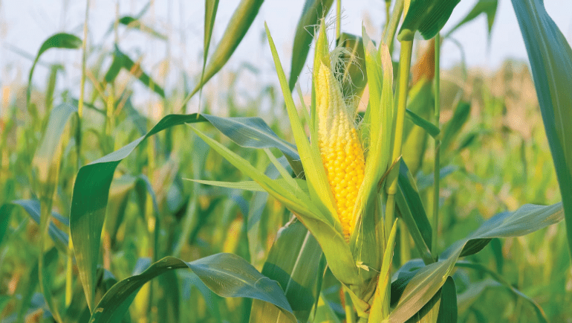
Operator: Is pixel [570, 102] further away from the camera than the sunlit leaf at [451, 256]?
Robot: no
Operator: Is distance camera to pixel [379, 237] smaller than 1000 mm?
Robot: yes
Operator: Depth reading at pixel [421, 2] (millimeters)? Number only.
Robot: 387
